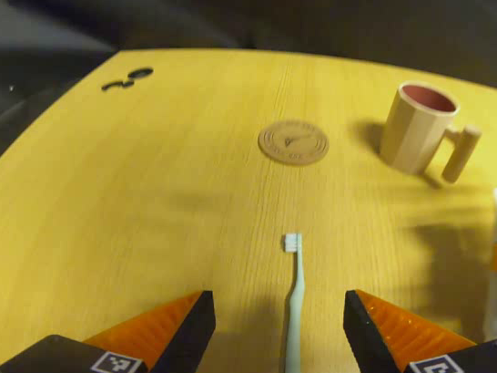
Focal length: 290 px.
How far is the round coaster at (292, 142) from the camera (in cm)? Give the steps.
Actual size ≈ 9.3 cm
Edges: (258, 142), (329, 142)
Size in the image = 329 − 258 = 71 px
Depth = focal length × actual size / size in the image = 290 × 9.3 / 71 = 38.0 cm
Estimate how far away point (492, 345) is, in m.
0.064
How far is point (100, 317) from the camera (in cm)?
18.7
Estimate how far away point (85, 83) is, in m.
0.479
